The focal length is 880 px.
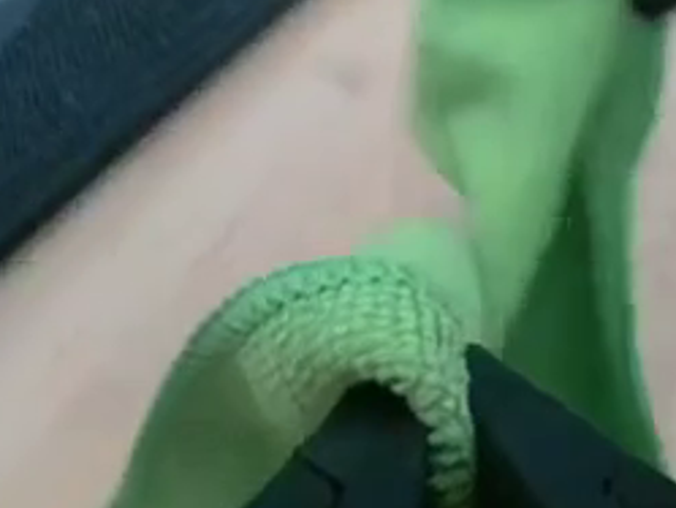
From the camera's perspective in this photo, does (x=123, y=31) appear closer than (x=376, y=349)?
No

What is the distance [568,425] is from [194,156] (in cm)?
34.5

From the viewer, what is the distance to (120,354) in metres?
0.335

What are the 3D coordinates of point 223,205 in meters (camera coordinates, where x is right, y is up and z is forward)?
(-0.050, 0.022, 0.389)

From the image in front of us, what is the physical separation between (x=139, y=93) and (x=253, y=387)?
0.339 meters

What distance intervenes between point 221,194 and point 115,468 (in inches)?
5.41

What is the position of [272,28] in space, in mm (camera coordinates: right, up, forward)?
(-36, 123, 478)

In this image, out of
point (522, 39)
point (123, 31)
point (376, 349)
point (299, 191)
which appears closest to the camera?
point (376, 349)

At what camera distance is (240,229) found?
1.246 feet

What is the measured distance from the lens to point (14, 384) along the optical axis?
0.323 metres

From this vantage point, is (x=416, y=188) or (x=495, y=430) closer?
(x=495, y=430)

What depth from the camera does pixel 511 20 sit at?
0.805 ft

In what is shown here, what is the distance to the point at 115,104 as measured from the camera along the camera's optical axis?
0.408 m

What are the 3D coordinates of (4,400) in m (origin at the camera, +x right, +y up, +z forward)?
(-0.120, -0.053, 0.319)

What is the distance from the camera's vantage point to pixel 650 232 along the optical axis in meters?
0.393

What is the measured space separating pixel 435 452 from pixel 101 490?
24.0 cm

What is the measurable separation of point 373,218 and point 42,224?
14.1 centimetres

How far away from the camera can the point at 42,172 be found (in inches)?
14.76

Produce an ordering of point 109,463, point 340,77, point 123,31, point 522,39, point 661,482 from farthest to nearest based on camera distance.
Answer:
point 123,31, point 340,77, point 109,463, point 522,39, point 661,482

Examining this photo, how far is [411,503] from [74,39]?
909 millimetres

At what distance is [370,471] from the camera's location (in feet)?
0.236

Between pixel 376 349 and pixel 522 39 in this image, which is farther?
pixel 522 39

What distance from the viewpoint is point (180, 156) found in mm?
409
